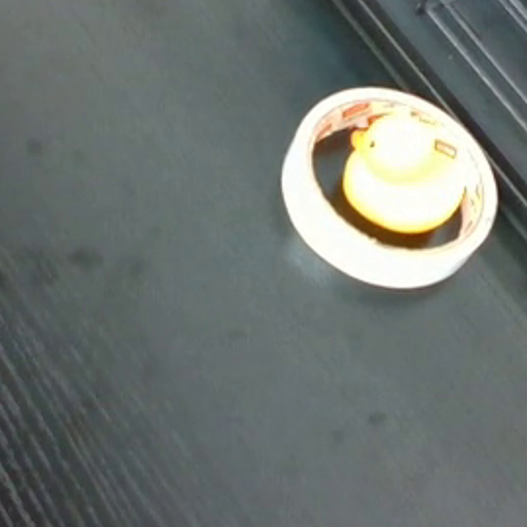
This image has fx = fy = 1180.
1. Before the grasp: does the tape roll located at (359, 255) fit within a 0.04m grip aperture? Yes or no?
no
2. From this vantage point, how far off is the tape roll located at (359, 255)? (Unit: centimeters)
49cm
